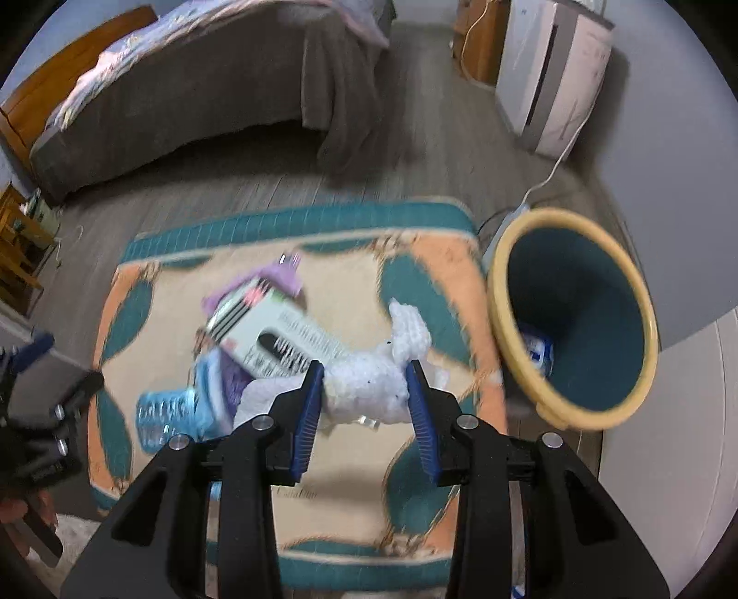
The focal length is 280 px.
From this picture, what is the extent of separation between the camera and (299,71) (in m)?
0.466

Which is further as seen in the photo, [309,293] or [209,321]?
[309,293]

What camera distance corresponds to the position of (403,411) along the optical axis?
0.123 meters

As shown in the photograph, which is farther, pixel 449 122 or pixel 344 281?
pixel 449 122

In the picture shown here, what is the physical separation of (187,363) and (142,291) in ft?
0.457

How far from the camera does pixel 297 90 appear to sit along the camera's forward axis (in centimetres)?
50.9

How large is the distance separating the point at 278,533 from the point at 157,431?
163mm

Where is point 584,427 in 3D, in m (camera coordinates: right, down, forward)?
(0.198, 0.114, 0.181)

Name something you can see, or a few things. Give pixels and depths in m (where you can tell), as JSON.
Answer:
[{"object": "blue-and-white scrap", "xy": [537, 350], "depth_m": 0.394}, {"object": "rug", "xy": [350, 452], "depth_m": 0.219}, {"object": "carton", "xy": [276, 341], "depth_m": 0.231}, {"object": "bin", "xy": [572, 396]}]

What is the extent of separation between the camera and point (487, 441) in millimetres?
67

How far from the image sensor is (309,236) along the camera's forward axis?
307mm

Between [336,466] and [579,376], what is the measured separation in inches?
14.99

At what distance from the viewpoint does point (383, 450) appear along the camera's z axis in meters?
0.216

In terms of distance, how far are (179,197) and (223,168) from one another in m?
0.172

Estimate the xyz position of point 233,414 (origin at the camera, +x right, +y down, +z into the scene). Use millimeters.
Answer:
(-115, 98, 216)

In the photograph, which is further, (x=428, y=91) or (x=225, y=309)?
(x=428, y=91)

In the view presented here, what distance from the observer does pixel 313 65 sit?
1.443 feet

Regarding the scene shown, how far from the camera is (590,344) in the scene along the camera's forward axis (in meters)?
0.336
